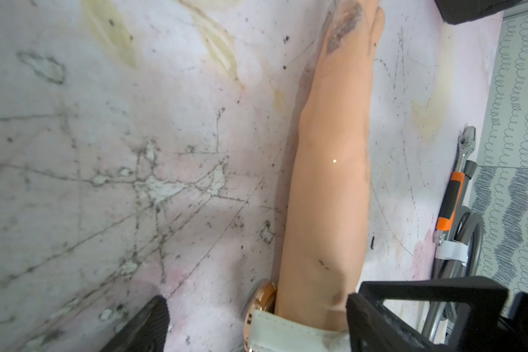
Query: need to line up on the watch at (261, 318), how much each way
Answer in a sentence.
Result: Shift it 2mm to the right and 21mm down.
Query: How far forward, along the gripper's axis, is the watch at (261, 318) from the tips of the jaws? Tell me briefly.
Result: 10mm in the pointing direction.
